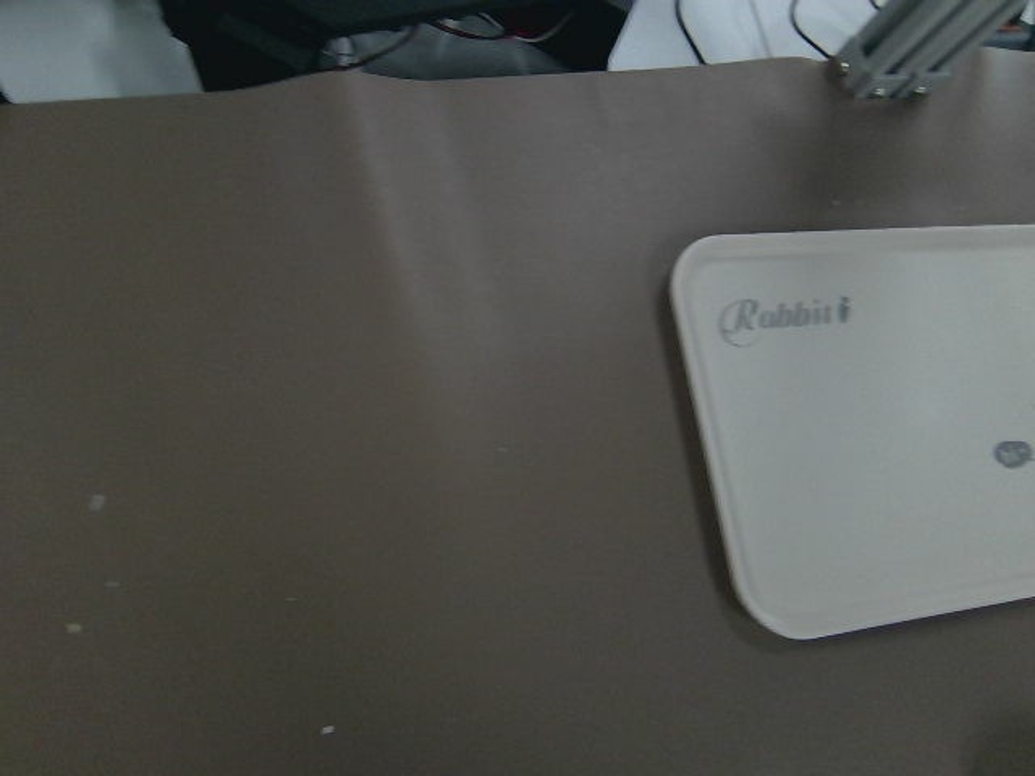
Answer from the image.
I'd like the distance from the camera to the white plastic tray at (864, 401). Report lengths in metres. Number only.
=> 0.436
